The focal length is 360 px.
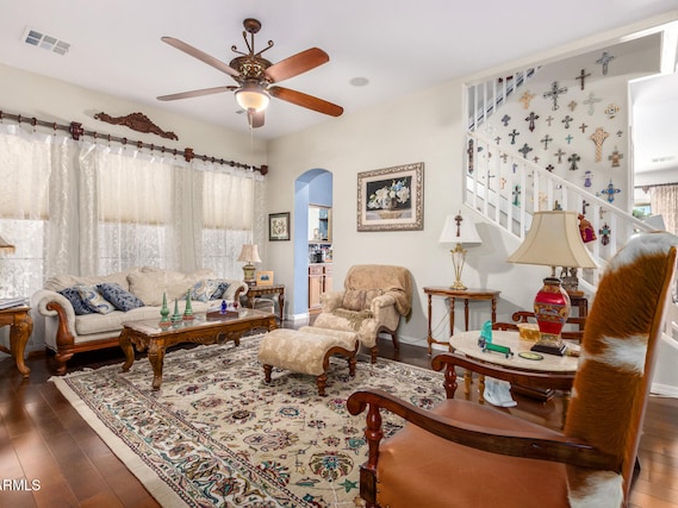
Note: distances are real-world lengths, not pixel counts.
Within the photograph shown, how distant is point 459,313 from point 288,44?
324cm

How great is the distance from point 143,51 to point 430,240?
140 inches

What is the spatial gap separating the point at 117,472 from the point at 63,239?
3.28m

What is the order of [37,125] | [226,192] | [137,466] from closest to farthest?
[137,466], [37,125], [226,192]

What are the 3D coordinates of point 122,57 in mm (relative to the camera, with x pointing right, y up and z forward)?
(-2139, 1939, 3561)

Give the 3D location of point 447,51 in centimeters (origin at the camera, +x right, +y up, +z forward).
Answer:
(104, 194, 348)

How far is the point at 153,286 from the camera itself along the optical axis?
14.4ft

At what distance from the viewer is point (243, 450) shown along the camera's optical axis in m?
1.98

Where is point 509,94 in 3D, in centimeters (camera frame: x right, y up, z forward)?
(219, 205, 466)

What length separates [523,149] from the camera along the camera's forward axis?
4.52 metres

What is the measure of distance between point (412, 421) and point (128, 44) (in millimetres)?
3965

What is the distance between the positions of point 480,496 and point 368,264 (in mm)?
3790

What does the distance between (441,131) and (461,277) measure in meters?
1.69

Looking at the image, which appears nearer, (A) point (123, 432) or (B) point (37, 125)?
(A) point (123, 432)

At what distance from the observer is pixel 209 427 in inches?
87.7

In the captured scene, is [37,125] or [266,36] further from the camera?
[37,125]

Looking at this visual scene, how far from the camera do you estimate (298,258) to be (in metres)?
5.89

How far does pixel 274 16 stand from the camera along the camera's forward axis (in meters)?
2.90

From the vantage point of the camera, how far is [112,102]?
4.48m

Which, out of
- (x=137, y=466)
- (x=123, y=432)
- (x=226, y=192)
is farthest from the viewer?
(x=226, y=192)

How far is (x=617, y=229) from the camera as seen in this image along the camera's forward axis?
3778 millimetres

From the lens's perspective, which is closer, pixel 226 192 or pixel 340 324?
pixel 340 324

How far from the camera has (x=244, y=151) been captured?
19.5ft
